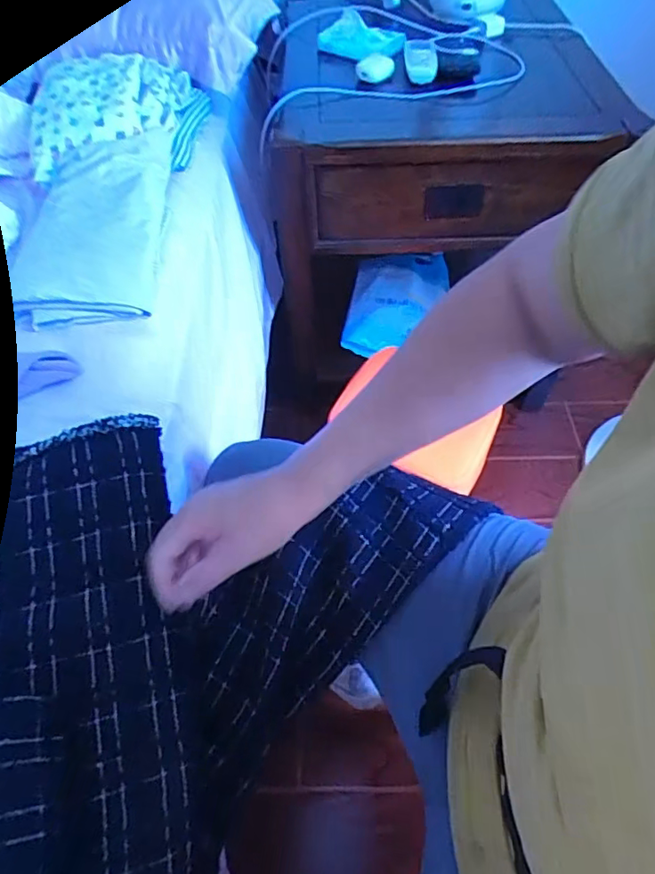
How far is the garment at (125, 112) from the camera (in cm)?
82.4
